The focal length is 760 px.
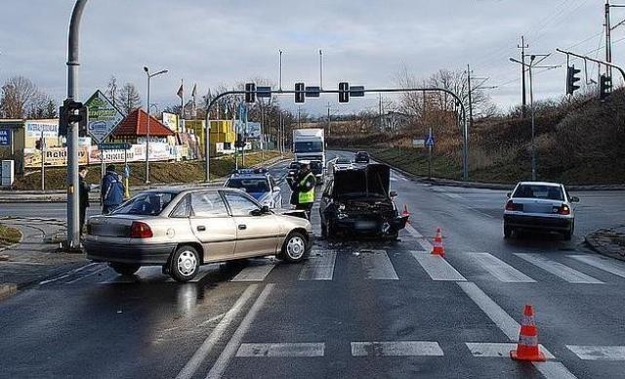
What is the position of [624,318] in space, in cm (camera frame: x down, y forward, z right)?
(158, 930, 382)

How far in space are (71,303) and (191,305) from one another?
5.69ft

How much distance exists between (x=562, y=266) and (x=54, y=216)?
740 inches

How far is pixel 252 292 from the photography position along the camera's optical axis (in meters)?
11.1

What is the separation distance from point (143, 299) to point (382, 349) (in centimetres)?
438

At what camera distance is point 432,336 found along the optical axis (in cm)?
824

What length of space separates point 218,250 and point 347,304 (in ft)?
10.9

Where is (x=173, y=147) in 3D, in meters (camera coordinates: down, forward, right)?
(-3.51, 64.25, -11.77)

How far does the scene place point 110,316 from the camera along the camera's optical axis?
9.53 metres

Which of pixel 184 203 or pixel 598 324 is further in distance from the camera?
pixel 184 203

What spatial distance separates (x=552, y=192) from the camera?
791 inches

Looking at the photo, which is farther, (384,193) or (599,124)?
(599,124)

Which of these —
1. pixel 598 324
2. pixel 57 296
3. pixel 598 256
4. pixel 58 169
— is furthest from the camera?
pixel 58 169

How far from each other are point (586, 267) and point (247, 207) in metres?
6.52

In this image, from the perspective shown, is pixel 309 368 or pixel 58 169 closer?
pixel 309 368

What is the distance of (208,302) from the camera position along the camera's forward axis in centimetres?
1042

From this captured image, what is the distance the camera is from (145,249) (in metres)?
11.6

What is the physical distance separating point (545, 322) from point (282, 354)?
135 inches

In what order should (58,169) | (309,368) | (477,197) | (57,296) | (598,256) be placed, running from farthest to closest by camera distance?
(58,169) → (477,197) → (598,256) → (57,296) → (309,368)

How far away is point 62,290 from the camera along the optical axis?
1166 cm

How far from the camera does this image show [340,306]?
392 inches

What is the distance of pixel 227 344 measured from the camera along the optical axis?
7906mm

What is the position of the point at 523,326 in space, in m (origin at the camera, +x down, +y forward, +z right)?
(1.33, 7.37, 2.05)
